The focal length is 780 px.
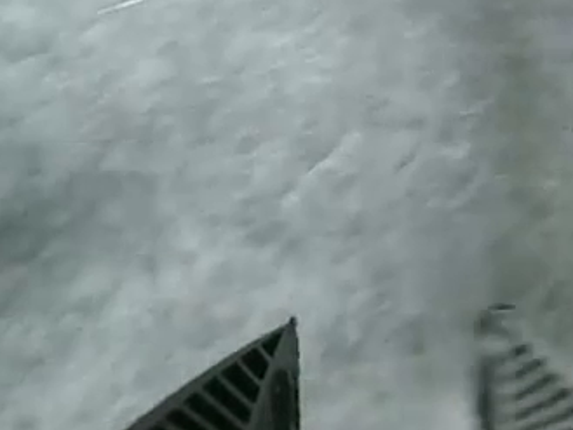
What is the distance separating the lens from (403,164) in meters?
0.235

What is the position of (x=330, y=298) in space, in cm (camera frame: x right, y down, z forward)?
(1.2, 2.3, 21.9)

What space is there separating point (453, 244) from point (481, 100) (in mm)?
50

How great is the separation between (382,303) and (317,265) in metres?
0.022

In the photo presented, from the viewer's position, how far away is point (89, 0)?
0.227 m

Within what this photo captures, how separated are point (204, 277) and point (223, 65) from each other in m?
0.063

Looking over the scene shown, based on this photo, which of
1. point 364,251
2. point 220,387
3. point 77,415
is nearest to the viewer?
point 220,387

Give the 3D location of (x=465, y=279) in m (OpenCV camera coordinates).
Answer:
(0.053, 0.019, 0.230)

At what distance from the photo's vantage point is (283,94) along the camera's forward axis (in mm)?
233

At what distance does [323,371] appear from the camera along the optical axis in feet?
0.700

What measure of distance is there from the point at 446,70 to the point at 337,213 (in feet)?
0.205

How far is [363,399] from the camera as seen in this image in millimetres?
214

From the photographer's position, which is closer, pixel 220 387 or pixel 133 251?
pixel 220 387

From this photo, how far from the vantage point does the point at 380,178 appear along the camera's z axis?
0.232 meters

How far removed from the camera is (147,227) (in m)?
0.213

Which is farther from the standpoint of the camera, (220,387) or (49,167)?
(49,167)

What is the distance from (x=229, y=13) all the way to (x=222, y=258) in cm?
7.5

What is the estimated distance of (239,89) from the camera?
9.05 inches

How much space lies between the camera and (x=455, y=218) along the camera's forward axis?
23.4 cm

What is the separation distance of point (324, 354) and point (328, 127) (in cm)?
6.7

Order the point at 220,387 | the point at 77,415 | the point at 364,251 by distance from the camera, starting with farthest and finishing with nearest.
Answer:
1. the point at 364,251
2. the point at 77,415
3. the point at 220,387

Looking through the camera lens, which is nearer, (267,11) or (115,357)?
(115,357)

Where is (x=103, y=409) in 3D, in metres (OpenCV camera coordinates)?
(-0.045, 0.048, 0.199)
